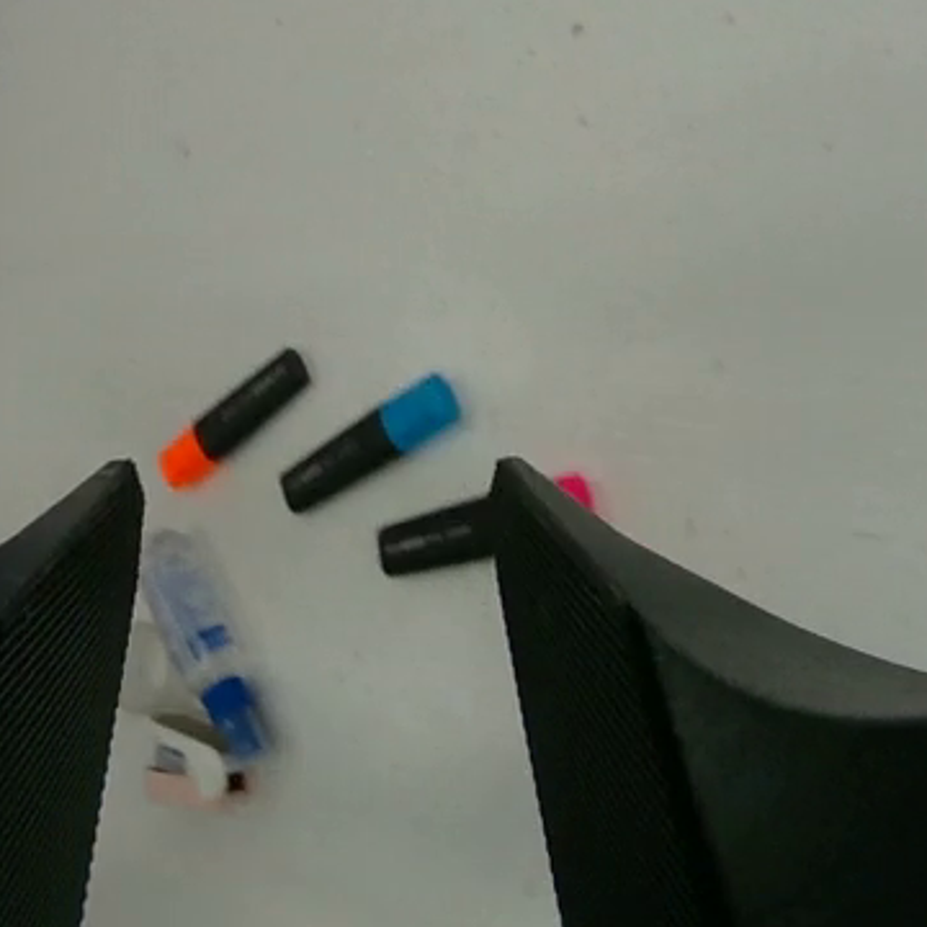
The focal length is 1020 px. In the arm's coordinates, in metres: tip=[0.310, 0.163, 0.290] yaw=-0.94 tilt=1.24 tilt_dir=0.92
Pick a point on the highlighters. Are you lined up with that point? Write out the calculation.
Highlighters: pixel (372, 444)
Spot straight below the gripper: (820, 539)
Gap right in the image ~ -0.188 m
Gap up in the image ~ 0.051 m
Image right, in the arm's axes = (cos(yaw), sin(yaw)) = (cos(-0.94), sin(-0.94)) = (0.590, -0.808)
Image up, in the arm's axes = (-sin(yaw), cos(yaw)) = (0.808, 0.590)
Move = gap right * image right + gap up * image up = -0.188 * (0.590, -0.808) + 0.051 * (0.808, 0.590) = (-0.070, 0.182) m
Goal = tip + move = (0.310, 0.163) + (-0.070, 0.182) = (0.240, 0.345) m
Distance to move = sqrt((-0.070)**2 + 0.182**2) = 0.195 m
Lined up (within 0.02 m)? 0.195 >= 0.02, so no
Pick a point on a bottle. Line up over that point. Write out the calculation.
Bottle: pixel (199, 639)
Spot straight below the gripper: (820, 539)
Gap right in the image ~ -0.294 m
Gap up in the image ~ -0.041 m
Image right, in the arm's axes = (cos(yaw), sin(yaw)) = (cos(-0.94), sin(-0.94)) = (0.590, -0.808)
Image up, in the arm's axes = (-sin(yaw), cos(yaw)) = (0.808, 0.590)
Move = gap right * image right + gap up * image up = -0.294 * (0.590, -0.808) + (-0.041) * (0.808, 0.590) = (-0.207, 0.213) m
Goal = tip + move = (0.310, 0.163) + (-0.207, 0.213) = (0.103, 0.376) m
Distance to move = sqrt((-0.207)**2 + 0.213**2) = 0.297 m
Already lined up (within 0.02 m)? 0.297 >= 0.02, so no
